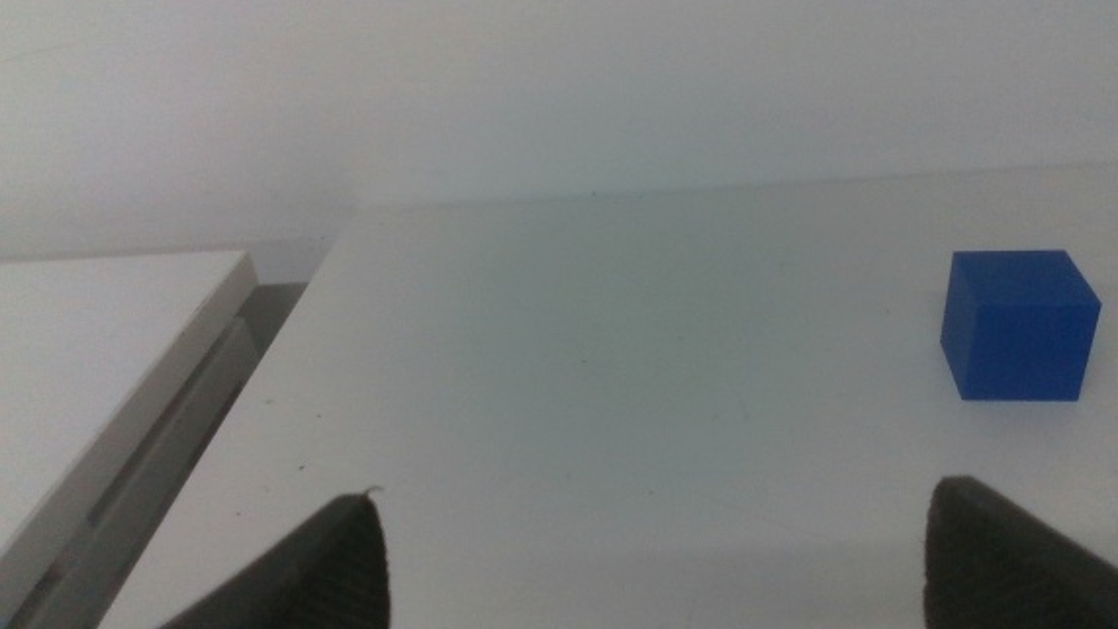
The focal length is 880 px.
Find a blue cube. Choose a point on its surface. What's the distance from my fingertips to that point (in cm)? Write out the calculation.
Where the fingertips would meet: pixel (664, 541), depth ≈ 11.9 cm
Blue cube: pixel (1024, 304), depth ≈ 38.1 cm
Ahead = object depth − fingertip depth = 38.1 − 11.9 = 26.2 cm
Right of the fingertips ≈ 16.3 cm
Down from the fingertips ≈ -3.9 cm
Distance = √(ahead² + right² + down²) = √(26.2² + 16.3² + (-3.9)²) = 31.1 cm
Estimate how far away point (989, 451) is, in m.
0.380
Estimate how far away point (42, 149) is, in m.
0.626
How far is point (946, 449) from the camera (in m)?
0.383
